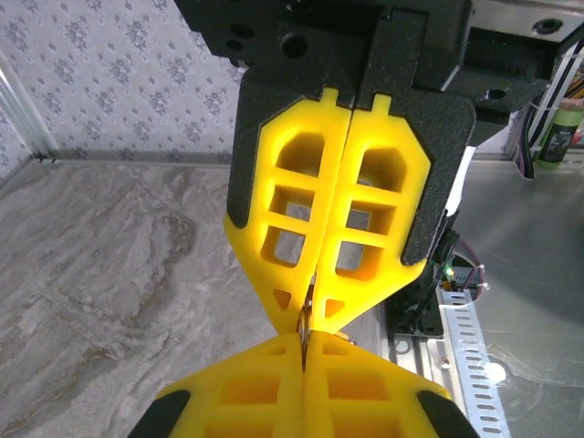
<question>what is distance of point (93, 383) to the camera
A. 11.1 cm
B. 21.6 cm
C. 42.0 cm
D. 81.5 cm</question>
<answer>C. 42.0 cm</answer>
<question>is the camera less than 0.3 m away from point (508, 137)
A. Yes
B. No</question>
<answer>B. No</answer>
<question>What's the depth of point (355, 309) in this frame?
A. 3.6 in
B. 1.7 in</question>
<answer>A. 3.6 in</answer>
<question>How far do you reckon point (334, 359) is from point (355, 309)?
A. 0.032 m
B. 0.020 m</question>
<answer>B. 0.020 m</answer>
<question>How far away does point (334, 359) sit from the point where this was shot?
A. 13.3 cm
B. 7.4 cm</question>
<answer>B. 7.4 cm</answer>
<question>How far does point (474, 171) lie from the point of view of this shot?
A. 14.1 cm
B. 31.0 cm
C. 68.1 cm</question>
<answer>C. 68.1 cm</answer>
